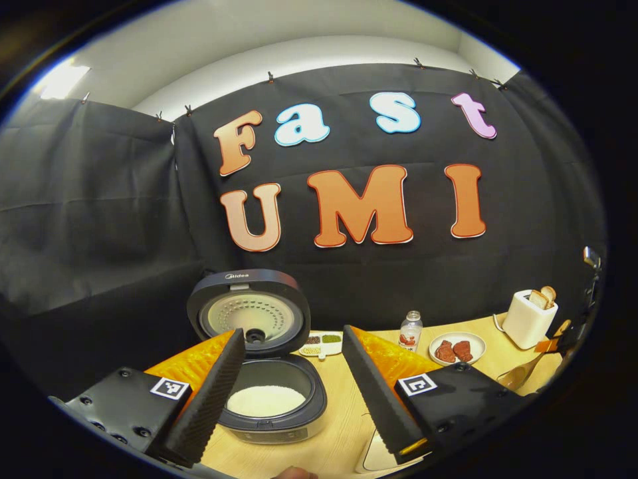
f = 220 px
Quick check: how far is the rice cooker at 273,399 from the little bottle at 410,330? Measure in cm. 39.9 centimeters
Which one is closer to the lens, the rice cooker at 273,399 or pixel 333,115, in this image? the rice cooker at 273,399
Need depth of the small divided dish at 323,342 from the camera. Measure in cm. 69.2 centimeters
Pixel 303,189 or the little bottle at 410,330: which one is nearer the camera? the little bottle at 410,330
Is the distance from the camera to pixel 388,385 smaller than the distance from the camera to pixel 256,392? Return a boolean. true
How far is pixel 250,313 from where the picture was taken? Measure in cm. 36.7 centimeters
So how far away from us is pixel 320,300 in this picture? Measure in cm. 84.0 centimeters
What's the depth of pixel 319,345 in this frame? Measure in cm. 67.6 centimeters
